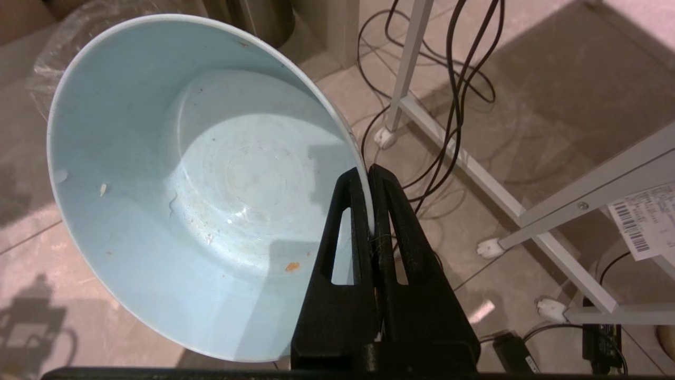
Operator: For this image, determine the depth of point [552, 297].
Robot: approximately 69.7 cm
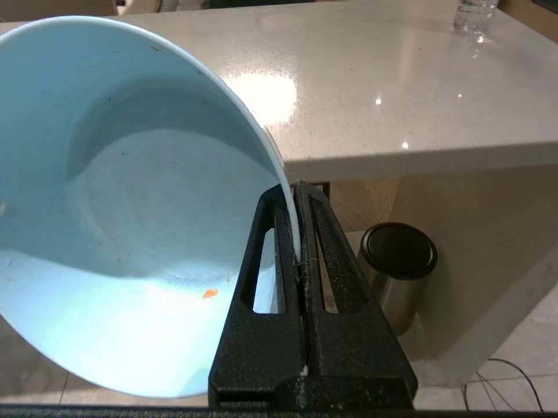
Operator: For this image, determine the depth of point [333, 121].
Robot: approximately 51.4 cm
